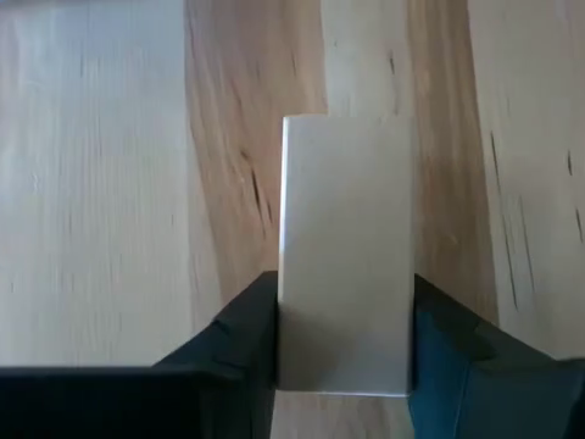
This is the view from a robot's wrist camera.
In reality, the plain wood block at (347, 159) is 29 mm wide.
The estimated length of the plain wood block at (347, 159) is 60 mm.
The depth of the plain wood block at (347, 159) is 88 mm.
